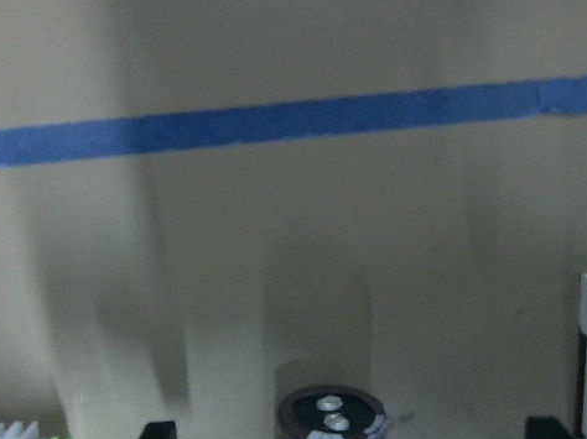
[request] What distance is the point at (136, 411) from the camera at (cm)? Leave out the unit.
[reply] 17.3
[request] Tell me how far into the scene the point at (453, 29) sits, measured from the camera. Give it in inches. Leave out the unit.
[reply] 6.0
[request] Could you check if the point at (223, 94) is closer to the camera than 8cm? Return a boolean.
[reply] False
